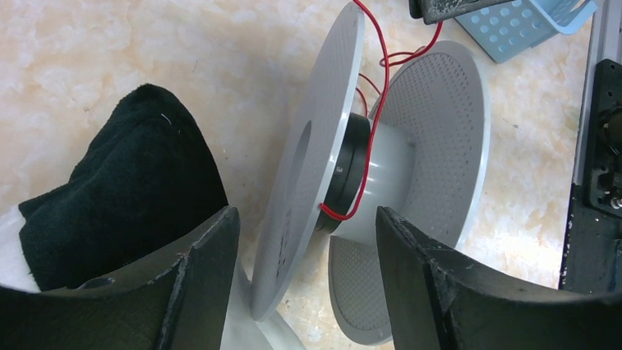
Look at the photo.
Query: Do you know how far the fingertips are from the pale blue perforated basket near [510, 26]? Measure in cm. A rough figure will do. Answer in a sentence.
Result: The straight-line distance between the gripper tips and the pale blue perforated basket is 35 centimeters.
Query: How far is the pale grey plastic spool near [435, 107] in front of your fingers, counting only the direction they point? Measure in cm. A rough figure will do. Answer in a sentence.
Result: Projected onto the approach axis, the distance from the fingertips to the pale grey plastic spool near [435, 107] comes to 7 centimeters.
Query: which way to nudge the arm for the pale grey plastic spool near [435, 107], left or right
Answer in a sentence.
Result: The pale grey plastic spool near [435, 107] is positioned to the gripper's right.
